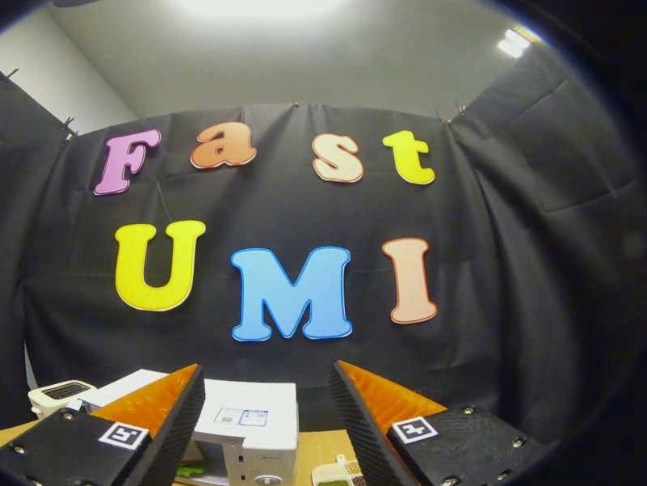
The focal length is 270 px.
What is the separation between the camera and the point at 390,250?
0.801 m

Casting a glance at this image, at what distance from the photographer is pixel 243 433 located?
0.282 m

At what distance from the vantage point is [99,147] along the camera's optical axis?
65.7cm

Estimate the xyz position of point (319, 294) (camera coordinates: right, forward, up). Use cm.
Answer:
(-0.8, 72.9, -16.7)

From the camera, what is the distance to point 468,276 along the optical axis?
2.611 feet

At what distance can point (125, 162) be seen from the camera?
69.0 centimetres

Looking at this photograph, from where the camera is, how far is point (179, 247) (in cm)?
66.6

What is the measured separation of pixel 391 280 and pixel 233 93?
1979 millimetres

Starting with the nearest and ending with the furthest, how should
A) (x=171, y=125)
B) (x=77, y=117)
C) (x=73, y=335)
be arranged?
(x=73, y=335), (x=171, y=125), (x=77, y=117)

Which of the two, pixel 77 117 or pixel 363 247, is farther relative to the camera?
pixel 77 117

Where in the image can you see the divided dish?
(338, 480)

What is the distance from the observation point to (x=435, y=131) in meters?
0.968

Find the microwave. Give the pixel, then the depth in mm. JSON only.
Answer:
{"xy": [247, 440], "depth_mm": 263}

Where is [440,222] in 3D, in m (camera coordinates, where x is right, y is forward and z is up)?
(0.425, 0.854, 0.085)

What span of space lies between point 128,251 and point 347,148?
844 mm

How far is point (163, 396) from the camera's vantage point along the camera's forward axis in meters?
0.085

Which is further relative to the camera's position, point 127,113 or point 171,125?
point 127,113

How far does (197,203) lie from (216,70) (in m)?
1.577

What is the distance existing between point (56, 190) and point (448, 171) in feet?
5.100
